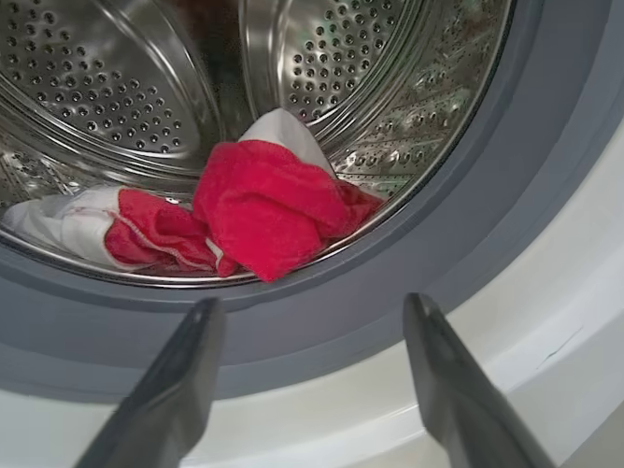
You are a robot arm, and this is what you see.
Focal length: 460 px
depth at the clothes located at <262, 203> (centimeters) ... 25.1
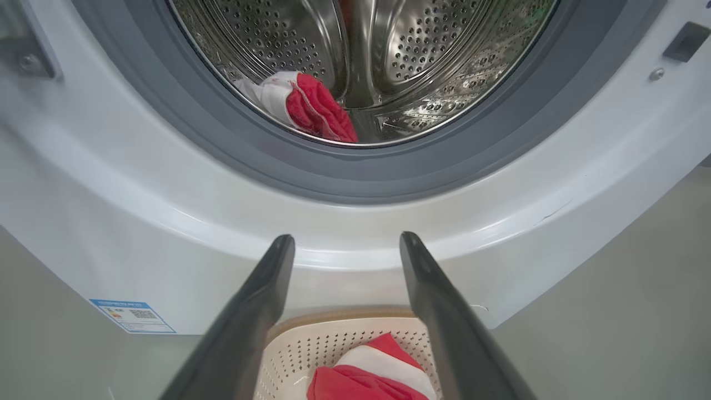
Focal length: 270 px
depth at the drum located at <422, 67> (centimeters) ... 46.2
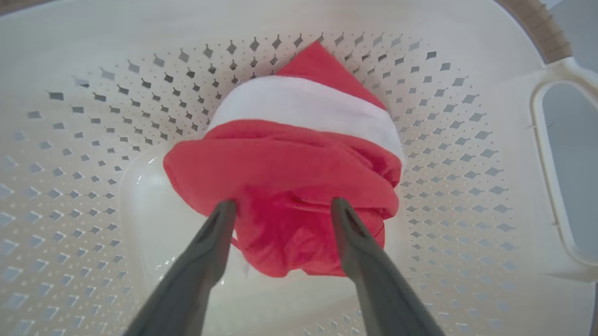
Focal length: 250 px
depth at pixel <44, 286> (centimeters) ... 13.6
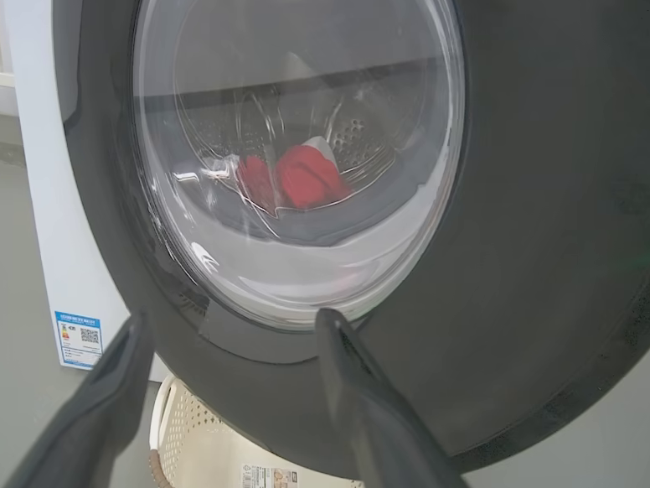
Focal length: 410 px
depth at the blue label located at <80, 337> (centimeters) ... 53.1
